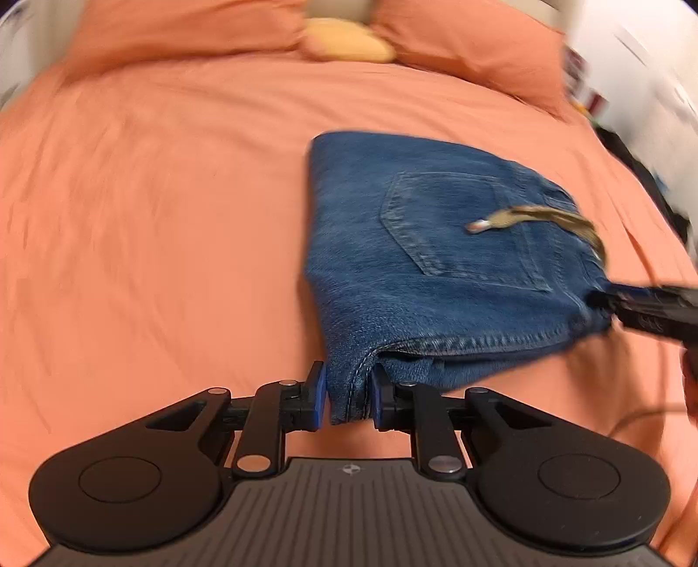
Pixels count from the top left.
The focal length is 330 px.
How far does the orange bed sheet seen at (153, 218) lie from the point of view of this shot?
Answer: 0.246m
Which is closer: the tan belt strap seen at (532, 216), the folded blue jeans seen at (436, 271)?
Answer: the folded blue jeans
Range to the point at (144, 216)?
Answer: 0.246m
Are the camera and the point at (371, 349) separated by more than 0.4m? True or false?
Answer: false
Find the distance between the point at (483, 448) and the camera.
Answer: 0.076m
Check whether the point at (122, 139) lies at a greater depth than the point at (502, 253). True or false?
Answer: true
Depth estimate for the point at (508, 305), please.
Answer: 0.225m
